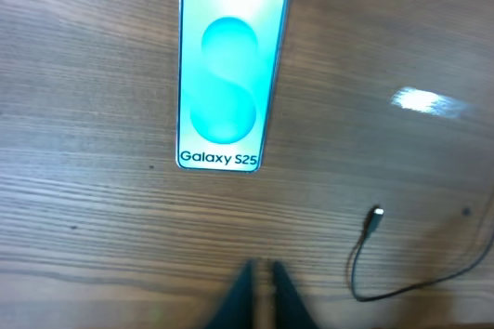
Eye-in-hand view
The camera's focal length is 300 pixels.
[request] How far is the phone at (231, 29) beyond where the jaws currently end, along the gripper axis?
[reply] 15.7 cm
[request] With a tolerance of 5 cm, is the gripper pointed at the phone at (231, 29)?
[reply] no
